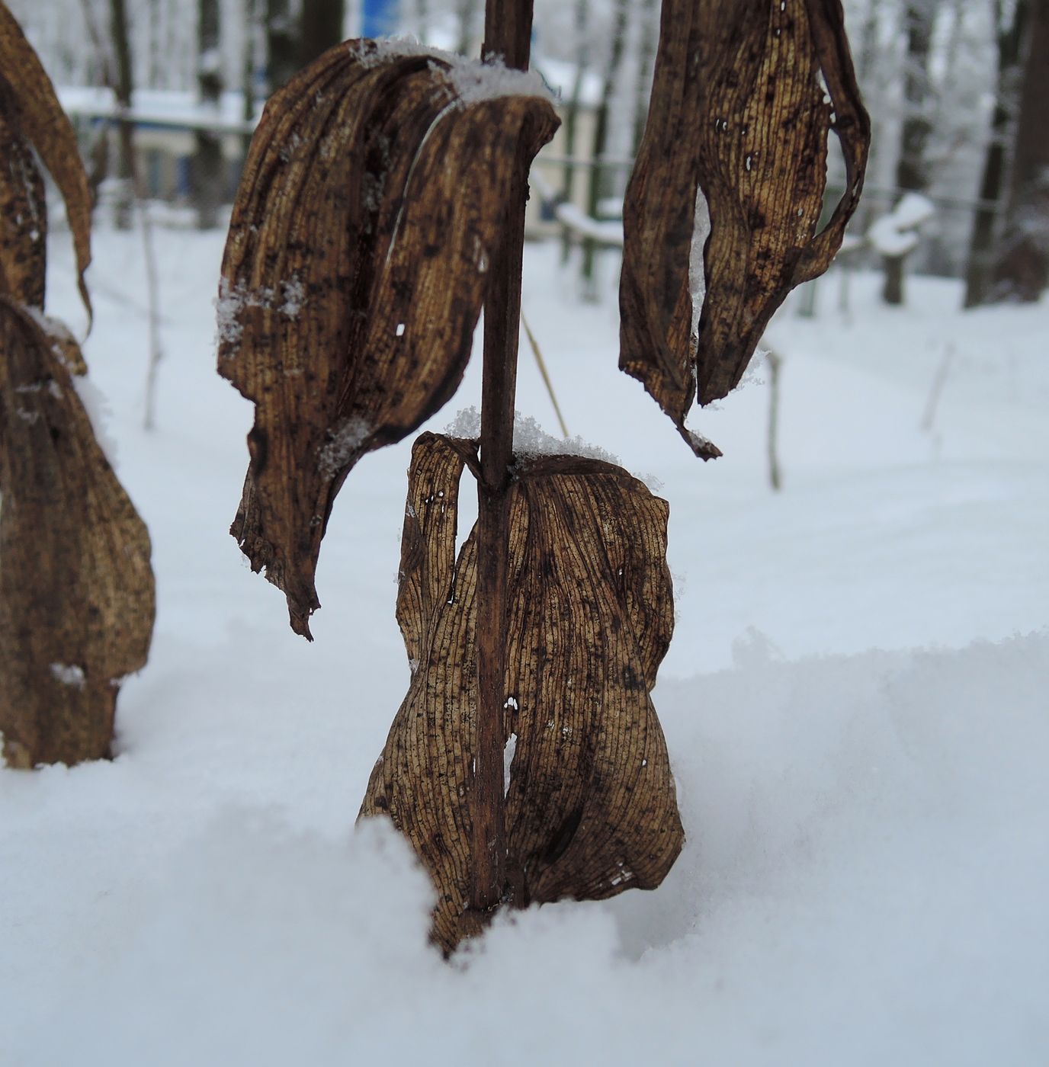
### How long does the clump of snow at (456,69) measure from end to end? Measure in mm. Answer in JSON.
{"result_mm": 30}

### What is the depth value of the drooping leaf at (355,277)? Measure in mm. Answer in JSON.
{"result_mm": 210}

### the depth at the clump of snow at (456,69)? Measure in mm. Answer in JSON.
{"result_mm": 206}

